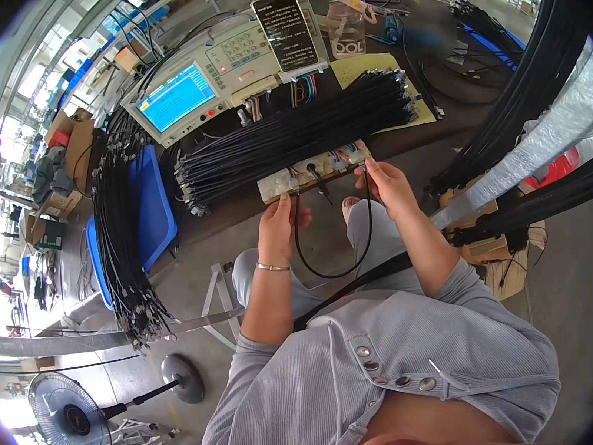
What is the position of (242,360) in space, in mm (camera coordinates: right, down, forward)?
(-91, 229, 322)

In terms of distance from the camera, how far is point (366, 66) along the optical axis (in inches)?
18.29

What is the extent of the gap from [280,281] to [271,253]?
2.09 inches

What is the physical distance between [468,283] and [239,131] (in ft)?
1.653

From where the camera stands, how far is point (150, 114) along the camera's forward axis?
37.9 centimetres

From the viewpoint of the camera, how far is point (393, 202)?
36.6 centimetres

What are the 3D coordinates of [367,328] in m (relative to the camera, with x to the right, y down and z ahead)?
(0.087, 0.130, 0.248)

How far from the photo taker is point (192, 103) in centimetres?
40.0

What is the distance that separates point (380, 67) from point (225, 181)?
48.0 cm

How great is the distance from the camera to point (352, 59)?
470mm

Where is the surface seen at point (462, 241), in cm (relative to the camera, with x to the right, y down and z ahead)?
(42.1, 4.4, 46.7)

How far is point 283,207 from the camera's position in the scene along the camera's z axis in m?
0.408

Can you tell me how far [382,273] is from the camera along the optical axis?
20.98 inches

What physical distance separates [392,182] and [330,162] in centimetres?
12.6

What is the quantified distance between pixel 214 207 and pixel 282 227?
179mm

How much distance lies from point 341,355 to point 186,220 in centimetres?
44.2

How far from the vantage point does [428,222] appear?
0.343 metres

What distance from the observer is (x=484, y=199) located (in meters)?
0.300
